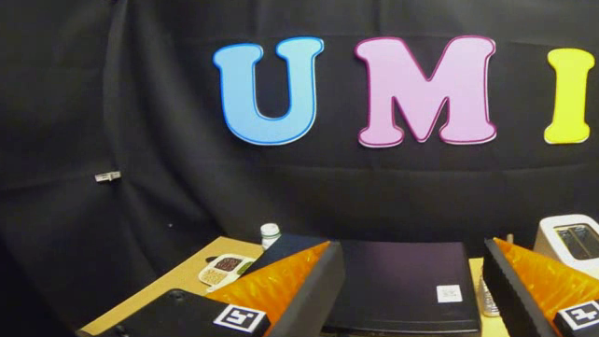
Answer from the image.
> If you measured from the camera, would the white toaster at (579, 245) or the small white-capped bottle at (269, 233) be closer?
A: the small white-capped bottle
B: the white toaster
B: the white toaster
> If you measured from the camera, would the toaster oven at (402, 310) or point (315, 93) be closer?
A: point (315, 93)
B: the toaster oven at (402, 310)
B: the toaster oven at (402, 310)
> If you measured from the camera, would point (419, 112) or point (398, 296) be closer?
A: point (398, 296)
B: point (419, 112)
A: point (398, 296)
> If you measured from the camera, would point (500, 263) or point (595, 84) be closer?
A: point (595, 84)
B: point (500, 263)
B: point (500, 263)
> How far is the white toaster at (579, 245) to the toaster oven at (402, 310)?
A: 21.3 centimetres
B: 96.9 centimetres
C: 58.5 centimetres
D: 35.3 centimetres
D: 35.3 centimetres
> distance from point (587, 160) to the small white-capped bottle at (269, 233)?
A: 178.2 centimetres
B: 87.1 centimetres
B: 87.1 centimetres
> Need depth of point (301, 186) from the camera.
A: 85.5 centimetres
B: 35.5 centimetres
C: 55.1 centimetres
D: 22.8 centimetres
A: 85.5 centimetres
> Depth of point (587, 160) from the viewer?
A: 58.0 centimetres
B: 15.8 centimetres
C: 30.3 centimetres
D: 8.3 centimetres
A: 58.0 centimetres
